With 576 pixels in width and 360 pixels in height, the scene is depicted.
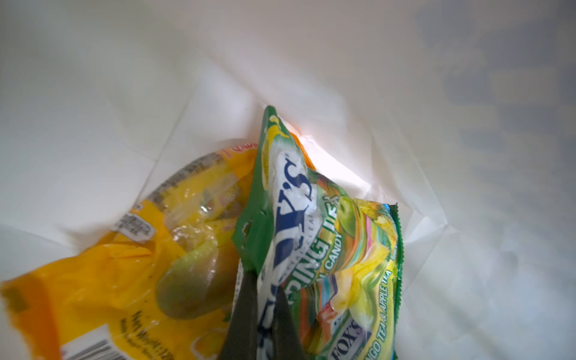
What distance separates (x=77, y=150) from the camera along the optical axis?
5.82 inches

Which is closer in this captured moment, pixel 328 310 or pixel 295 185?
pixel 295 185

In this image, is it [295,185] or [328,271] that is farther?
[328,271]

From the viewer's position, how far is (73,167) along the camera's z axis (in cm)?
14.4

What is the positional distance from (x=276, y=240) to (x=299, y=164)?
4.0 centimetres

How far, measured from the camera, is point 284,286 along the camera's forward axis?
9.6cm

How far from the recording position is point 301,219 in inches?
3.71

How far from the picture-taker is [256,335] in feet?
0.208

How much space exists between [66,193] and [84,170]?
0.72 inches

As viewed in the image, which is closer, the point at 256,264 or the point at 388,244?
the point at 256,264

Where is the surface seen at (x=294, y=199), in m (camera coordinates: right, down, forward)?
(0.009, 0.008, 0.093)

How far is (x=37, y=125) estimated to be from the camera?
0.142 m

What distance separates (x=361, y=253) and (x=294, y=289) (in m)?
0.070

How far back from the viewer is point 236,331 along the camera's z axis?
6.3cm

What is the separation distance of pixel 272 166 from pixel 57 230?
0.147m

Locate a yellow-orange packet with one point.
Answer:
(140, 280)

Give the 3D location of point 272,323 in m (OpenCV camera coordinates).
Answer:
(-0.001, 0.046, 0.070)

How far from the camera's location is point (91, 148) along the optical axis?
0.500 feet
